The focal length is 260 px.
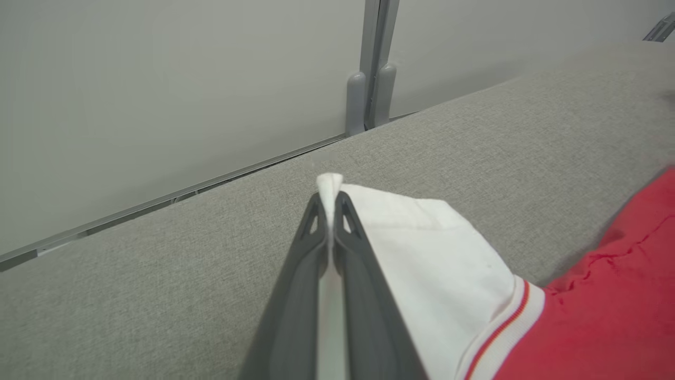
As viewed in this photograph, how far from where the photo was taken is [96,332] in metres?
0.168

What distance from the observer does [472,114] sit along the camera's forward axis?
0.931ft

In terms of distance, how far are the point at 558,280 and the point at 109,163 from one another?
623 millimetres

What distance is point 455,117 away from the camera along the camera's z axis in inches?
11.13

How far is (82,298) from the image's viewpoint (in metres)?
0.183

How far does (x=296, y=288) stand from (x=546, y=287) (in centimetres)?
18.2

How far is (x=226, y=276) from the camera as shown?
18.5 centimetres

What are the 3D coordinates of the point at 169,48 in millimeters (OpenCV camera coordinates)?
(-230, -184, 346)

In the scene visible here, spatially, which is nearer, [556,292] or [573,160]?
[556,292]

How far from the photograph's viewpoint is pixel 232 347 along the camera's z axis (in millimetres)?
158

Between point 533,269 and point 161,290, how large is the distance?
264mm

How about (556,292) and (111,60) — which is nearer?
(556,292)

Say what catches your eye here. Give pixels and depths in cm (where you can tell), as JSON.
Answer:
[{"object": "pale wall", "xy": [158, 79], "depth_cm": 37.2}, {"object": "white sleeve", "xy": [421, 238]}, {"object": "grey post", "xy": [372, 64], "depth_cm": 51.6}]

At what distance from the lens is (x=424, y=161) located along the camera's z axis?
24.0cm

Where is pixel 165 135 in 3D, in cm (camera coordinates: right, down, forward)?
(-30.0, -8.2, 44.7)

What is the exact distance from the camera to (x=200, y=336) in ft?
0.533

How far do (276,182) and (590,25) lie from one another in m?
0.961

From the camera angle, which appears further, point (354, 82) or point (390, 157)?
point (354, 82)
